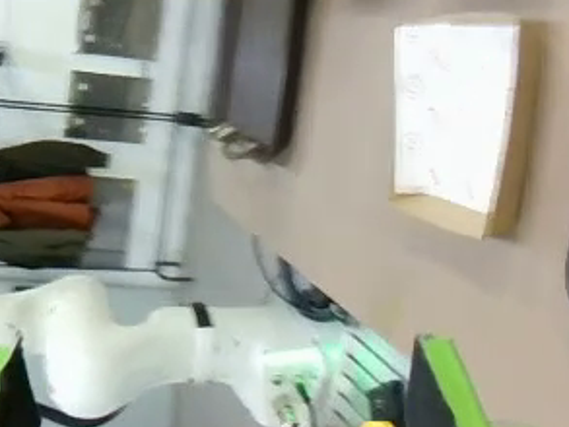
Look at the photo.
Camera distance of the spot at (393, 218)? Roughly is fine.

60 cm

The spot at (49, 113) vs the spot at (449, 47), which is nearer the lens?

the spot at (449, 47)

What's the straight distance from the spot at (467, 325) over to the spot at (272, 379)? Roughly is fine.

53 cm

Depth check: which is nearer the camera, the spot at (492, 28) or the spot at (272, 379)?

the spot at (492, 28)

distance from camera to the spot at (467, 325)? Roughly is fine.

50 cm

